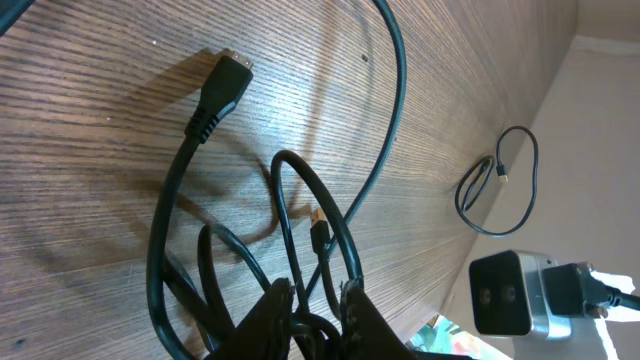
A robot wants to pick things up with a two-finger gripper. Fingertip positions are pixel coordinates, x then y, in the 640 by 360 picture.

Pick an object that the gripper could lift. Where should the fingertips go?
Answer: [[228, 270], [259, 242]]

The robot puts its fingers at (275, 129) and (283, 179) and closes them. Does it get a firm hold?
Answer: Yes

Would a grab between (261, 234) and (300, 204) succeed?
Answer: Yes

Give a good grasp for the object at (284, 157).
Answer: [[249, 152], [301, 235]]

